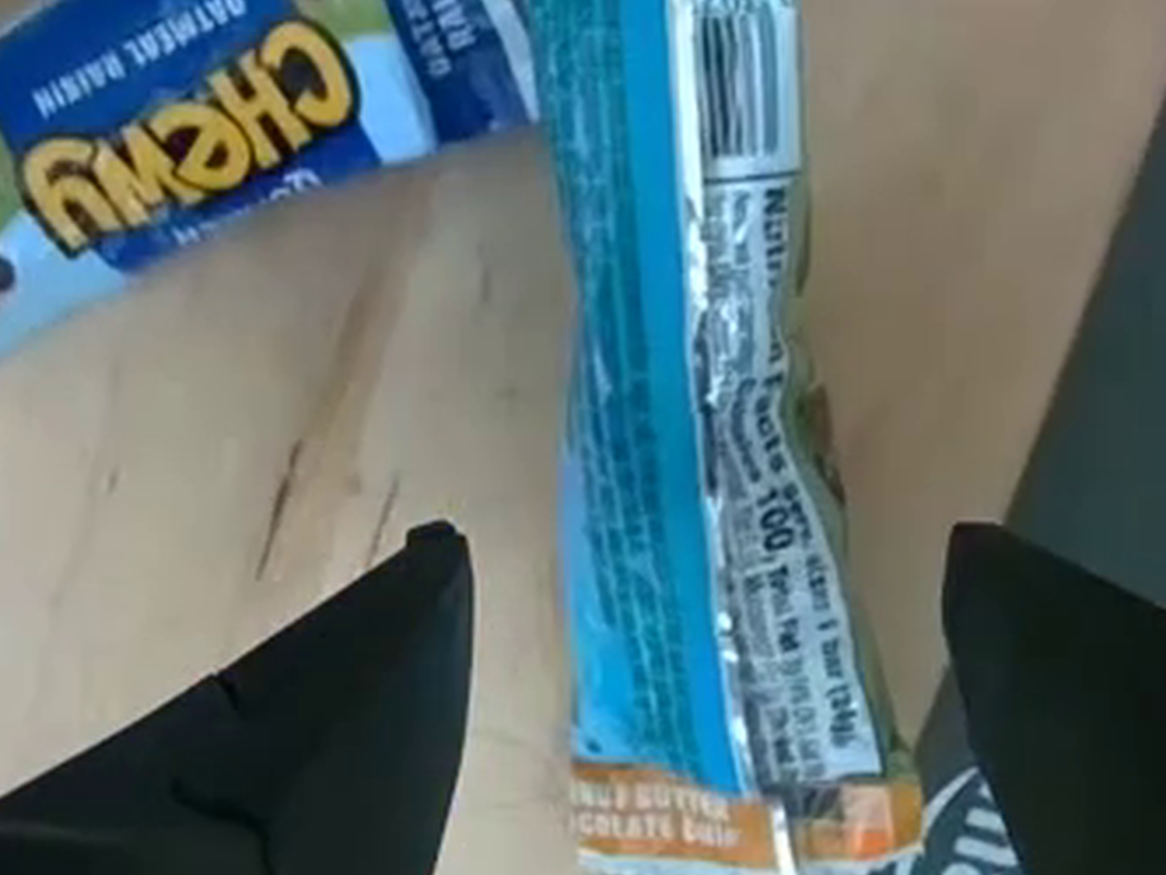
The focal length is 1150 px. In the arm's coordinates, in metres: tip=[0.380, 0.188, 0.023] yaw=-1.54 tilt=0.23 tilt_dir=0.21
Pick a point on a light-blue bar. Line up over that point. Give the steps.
Light-blue bar: at (705, 369)
Where the gripper would land: (735, 564)
Error right in the picture ≈ -0.002 m
Error up in the picture ≈ 0.020 m
Picture right, in the arm's axes = (cos(yaw), sin(yaw)) = (cos(-1.54), sin(-1.54)) = (0.031, -1.000)
Picture up, in the arm's axes = (-sin(yaw), cos(yaw)) = (1.000, 0.031)
Move = error right × picture right + error up × picture up = -0.002 × (0.031, -1.000) + 0.020 × (1.000, 0.031) = (0.020, 0.003) m
New position = tip + move = (0.380, 0.188) + (0.020, 0.003) = (0.400, 0.191) m
Distance to move = √(0.020² + 0.003²) = 0.02022 m
Already lined up (within 0.02 m)? 0.02022 ≥ 0.02, so no
